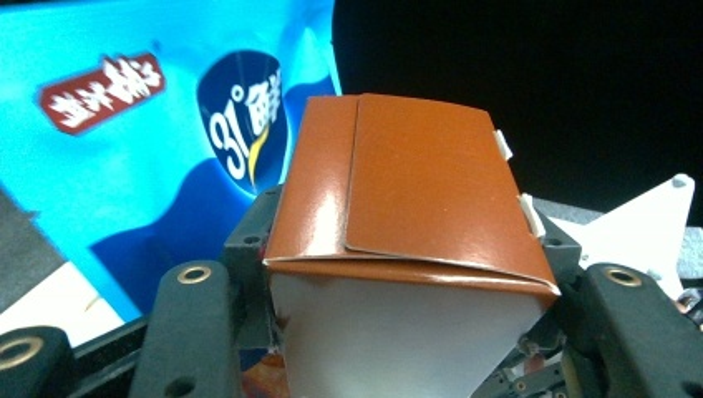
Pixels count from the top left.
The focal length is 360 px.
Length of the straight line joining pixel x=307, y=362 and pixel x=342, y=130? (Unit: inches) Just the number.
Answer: 2.4
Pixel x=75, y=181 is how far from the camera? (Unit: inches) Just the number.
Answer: 3.5
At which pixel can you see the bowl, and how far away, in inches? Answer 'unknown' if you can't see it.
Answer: unknown
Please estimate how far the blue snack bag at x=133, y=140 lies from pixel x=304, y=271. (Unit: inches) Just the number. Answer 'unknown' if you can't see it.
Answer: 2.8
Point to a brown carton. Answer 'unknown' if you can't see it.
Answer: x=415, y=189
